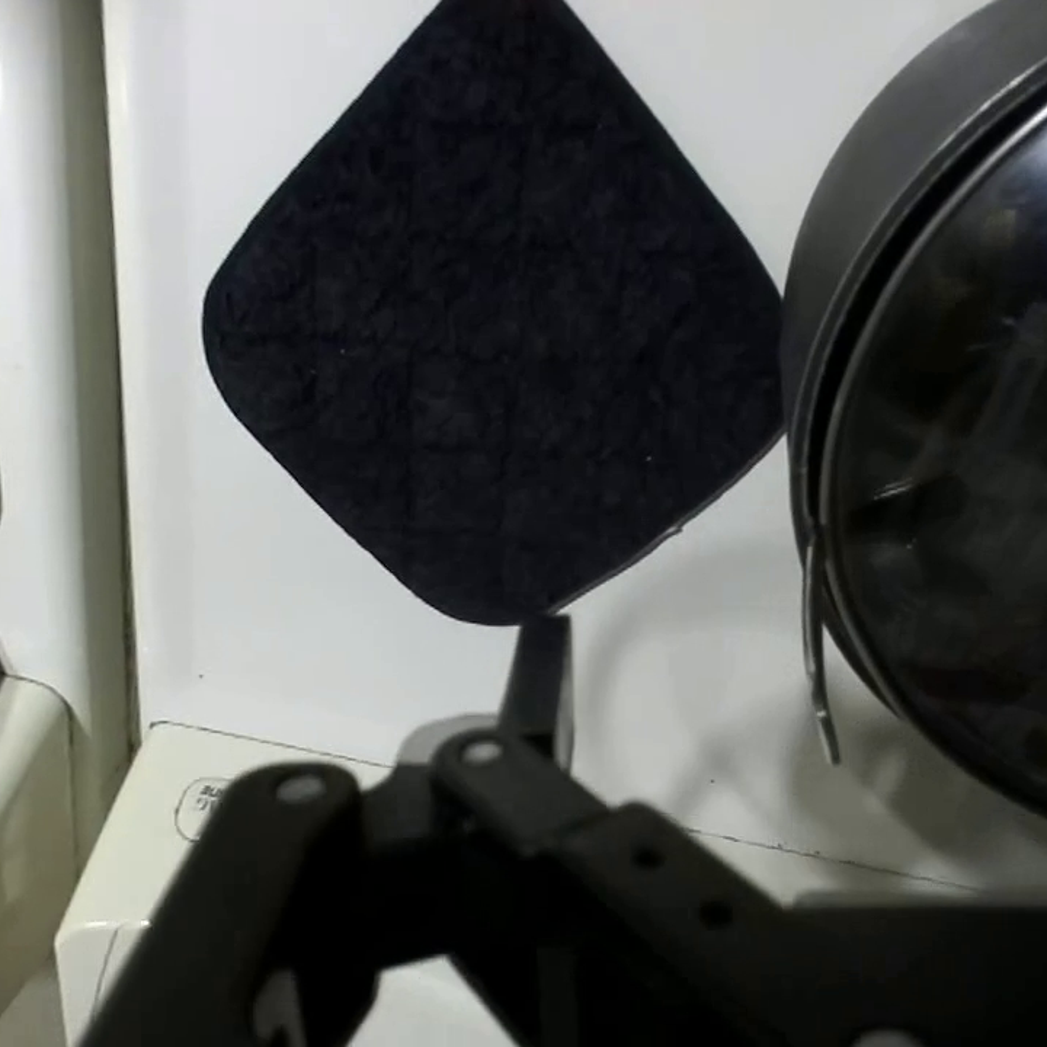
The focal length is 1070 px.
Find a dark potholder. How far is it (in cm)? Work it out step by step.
Location: (490, 307)
Edges: (327, 134), (689, 515)
Size in pixels = sqrt((689 - 327)^2 + (515 - 134)^2) = 526 px
Real size ≈ 15.6 cm
Depth = focal length * real size / size in pixels = 1070 * 15.6 / 526 = 31.7 cm
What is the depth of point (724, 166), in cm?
30.2
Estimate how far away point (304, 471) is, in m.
0.354
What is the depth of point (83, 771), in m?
0.439
